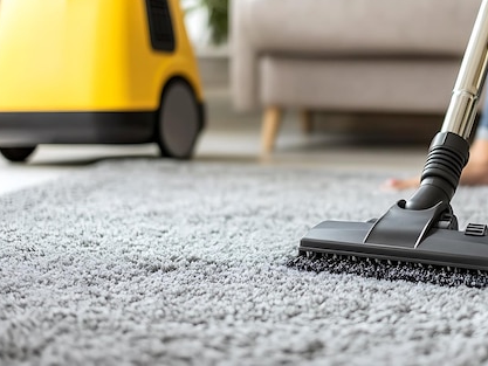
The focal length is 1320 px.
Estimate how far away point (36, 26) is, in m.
2.730
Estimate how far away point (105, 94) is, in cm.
272.4
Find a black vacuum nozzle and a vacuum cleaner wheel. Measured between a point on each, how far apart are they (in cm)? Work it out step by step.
Black vacuum nozzle: pixel (416, 235), depth ≈ 168.2 cm
Vacuum cleaner wheel: pixel (178, 121), depth ≈ 294.8 cm
Difference across the image ≈ 50.1 cm
Depth difference = 294.8 − 168.2 = 126.6 cm
Straight-line distance = √(difference across the image² + depth difference²) = √(50.1² + 126.6²) = 136.2 cm
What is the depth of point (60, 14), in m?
2.722
